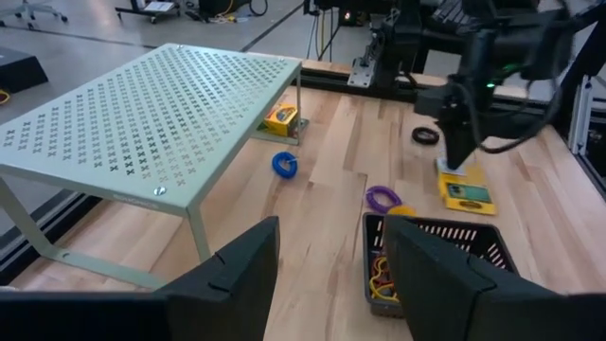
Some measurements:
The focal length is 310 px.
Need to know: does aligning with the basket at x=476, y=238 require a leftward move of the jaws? no
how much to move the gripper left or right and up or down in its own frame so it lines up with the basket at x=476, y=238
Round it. right by 19 centimetres, down by 14 centimetres
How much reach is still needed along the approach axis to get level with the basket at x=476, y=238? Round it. roughly 22 centimetres
